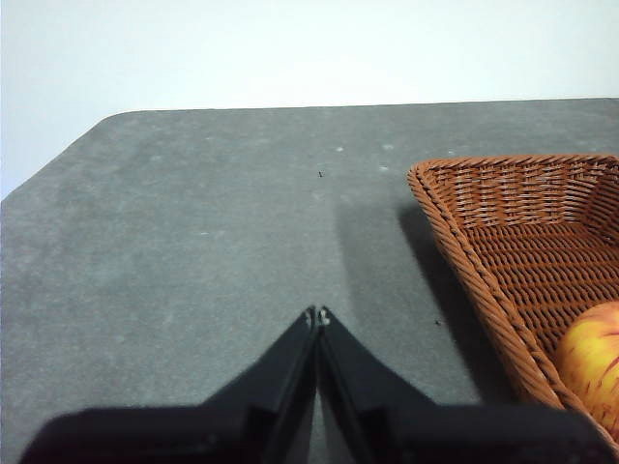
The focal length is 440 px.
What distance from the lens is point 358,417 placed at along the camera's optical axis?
73 mm

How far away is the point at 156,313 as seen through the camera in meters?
0.313

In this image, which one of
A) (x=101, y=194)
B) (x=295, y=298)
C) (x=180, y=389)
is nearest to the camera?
(x=180, y=389)

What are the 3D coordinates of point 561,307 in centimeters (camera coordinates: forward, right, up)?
(29.6, 16.4, -5.1)

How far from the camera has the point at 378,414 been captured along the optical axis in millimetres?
60

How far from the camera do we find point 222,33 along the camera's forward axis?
671mm

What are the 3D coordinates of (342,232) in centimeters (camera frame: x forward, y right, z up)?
(40.3, 2.4, 0.0)

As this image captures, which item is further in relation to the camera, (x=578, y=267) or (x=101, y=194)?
(x=101, y=194)

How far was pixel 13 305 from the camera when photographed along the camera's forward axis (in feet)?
1.050

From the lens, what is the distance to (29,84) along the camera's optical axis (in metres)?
0.689

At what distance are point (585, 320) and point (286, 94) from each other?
611mm

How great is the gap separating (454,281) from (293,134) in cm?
36.9

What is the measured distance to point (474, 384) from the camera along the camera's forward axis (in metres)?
0.258

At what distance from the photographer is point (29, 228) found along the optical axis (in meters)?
0.414

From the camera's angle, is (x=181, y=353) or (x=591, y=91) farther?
(x=591, y=91)

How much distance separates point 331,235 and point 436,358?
0.158 m

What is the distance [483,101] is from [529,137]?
174 mm

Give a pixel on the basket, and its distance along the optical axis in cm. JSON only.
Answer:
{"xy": [522, 251], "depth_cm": 35.4}
